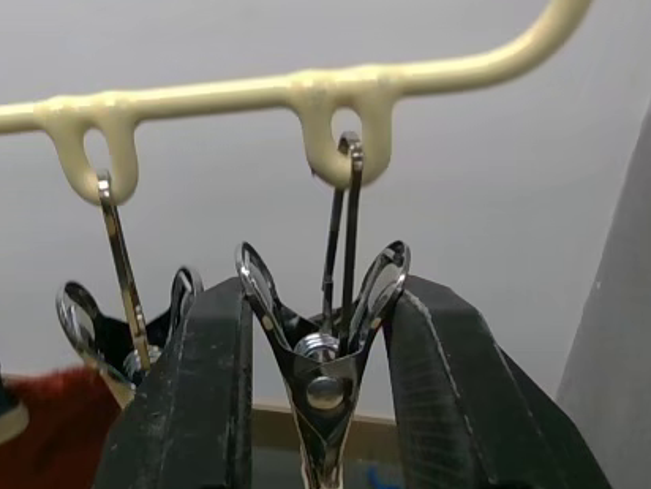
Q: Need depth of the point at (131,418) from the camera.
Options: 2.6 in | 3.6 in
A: 2.6 in
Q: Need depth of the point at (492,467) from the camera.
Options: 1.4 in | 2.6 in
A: 2.6 in
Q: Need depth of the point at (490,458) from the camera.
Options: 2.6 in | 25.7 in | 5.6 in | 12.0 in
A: 2.6 in
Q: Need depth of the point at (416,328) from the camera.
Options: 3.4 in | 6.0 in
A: 3.4 in
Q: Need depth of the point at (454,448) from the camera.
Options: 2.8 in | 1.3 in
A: 2.8 in
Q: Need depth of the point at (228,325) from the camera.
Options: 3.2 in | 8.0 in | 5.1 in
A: 3.2 in
